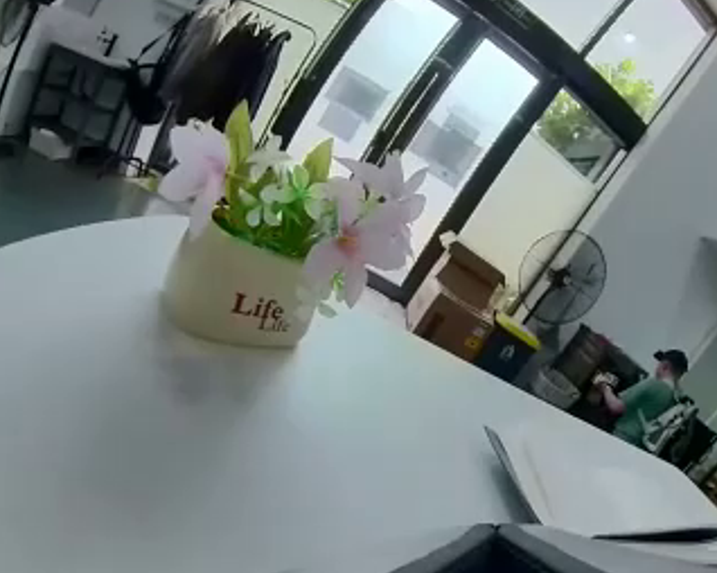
Camera-to-point at (549, 461) range in mm? -> ~320 mm.
Which is at less depth: the point at (693, 113) or the notebook @ (594, 486)? -> The notebook @ (594, 486).
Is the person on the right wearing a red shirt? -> No, the shirt is green.
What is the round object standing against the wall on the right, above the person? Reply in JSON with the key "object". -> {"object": "fan"}
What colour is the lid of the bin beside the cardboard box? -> The bin's lid is yellow.
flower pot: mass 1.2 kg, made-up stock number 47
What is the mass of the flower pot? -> 1.2 kg
